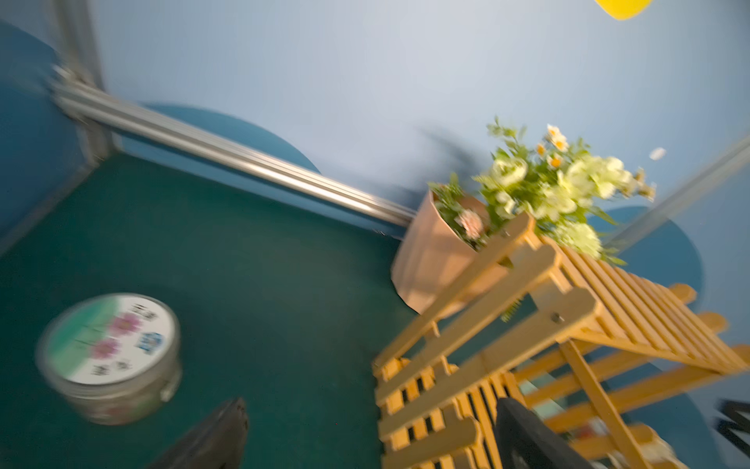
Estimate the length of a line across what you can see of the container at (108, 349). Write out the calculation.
Real size: about 10.7 cm
Opposite edges: (85, 301), (145, 415)
Size in the image = sqrt((145 - 85)^2 + (415 - 301)^2) = 129 px
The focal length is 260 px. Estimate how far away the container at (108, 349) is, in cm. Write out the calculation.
Depth = focal length * real size / size in the image = 260 * 10.7 / 129 = 21.6 cm
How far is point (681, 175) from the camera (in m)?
0.60
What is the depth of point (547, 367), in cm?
43.0
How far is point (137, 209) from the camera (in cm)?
37.2
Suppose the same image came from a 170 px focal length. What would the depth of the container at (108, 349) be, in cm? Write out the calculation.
Depth = focal length * real size / size in the image = 170 * 10.7 / 129 = 14.1 cm
